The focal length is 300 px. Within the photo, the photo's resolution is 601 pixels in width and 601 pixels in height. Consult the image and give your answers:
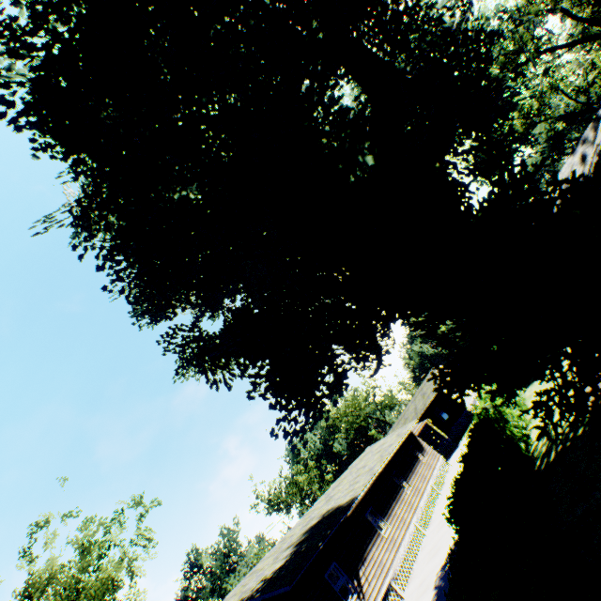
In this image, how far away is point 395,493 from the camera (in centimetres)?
2175

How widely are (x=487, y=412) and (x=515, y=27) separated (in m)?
20.1

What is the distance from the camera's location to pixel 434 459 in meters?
27.5

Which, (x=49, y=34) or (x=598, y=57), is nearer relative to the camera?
(x=49, y=34)

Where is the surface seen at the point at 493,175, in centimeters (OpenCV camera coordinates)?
(1129, -733, 1758)

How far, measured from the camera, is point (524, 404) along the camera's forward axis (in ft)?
57.6

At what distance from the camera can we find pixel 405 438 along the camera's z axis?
28.5m

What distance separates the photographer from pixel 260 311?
14672 mm

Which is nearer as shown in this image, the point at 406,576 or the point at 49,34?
the point at 49,34

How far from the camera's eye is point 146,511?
2433 cm

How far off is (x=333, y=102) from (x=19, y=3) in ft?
34.9

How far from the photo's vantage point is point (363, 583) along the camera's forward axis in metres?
15.3

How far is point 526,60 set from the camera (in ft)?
86.5

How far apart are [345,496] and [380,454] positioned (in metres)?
6.50

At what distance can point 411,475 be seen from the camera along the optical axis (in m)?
24.2

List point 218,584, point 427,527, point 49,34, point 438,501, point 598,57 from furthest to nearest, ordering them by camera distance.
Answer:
point 218,584
point 598,57
point 438,501
point 427,527
point 49,34

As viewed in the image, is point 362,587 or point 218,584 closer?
point 362,587

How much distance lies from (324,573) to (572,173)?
20.0 metres

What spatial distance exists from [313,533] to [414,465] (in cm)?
1232

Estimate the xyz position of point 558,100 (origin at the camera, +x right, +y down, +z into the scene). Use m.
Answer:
(60.48, -47.04, 70.50)

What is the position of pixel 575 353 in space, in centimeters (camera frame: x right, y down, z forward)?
(874, 169, 956)

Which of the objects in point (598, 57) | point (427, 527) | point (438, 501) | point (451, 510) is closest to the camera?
point (451, 510)

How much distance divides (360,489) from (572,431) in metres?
12.8
